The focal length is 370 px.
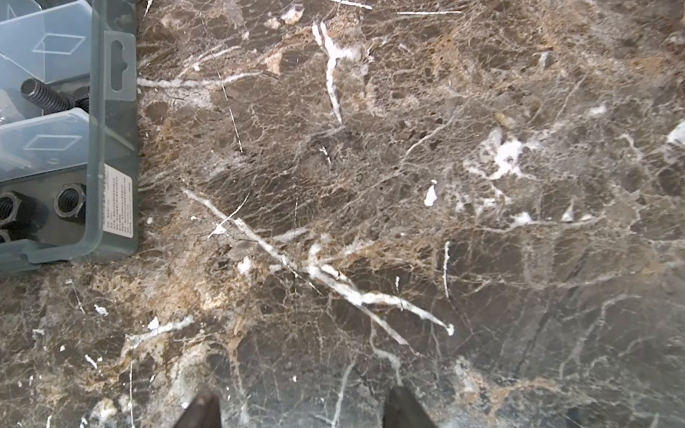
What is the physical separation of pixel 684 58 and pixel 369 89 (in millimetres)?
175

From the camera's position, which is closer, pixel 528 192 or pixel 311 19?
pixel 528 192

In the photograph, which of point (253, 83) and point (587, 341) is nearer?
point (587, 341)

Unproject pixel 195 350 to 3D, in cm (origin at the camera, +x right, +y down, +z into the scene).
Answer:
(-8.3, 7.2, 20.2)

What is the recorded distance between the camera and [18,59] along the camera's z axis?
0.212 m

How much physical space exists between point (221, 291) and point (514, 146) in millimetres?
184

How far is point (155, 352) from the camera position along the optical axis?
0.664 ft

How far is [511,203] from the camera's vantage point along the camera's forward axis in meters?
0.212

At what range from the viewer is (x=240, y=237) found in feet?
0.702

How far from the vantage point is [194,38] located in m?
0.245

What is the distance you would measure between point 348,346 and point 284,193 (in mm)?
88

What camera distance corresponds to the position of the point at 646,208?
0.684ft

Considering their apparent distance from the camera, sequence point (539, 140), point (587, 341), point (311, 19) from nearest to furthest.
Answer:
point (587, 341)
point (539, 140)
point (311, 19)

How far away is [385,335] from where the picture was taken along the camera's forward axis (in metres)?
0.200

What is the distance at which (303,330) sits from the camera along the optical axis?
202 millimetres

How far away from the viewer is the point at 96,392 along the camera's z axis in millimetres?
199

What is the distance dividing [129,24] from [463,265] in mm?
257

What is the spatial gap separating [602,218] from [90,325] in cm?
29.2

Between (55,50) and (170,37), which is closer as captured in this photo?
(55,50)

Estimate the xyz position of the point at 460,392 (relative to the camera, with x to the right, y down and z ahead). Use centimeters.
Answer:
(5.7, 8.3, 19.4)

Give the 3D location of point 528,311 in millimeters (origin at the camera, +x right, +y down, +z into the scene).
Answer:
(93, 46, 200)

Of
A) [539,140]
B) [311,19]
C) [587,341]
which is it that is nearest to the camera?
[587,341]

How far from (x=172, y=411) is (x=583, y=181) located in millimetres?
252
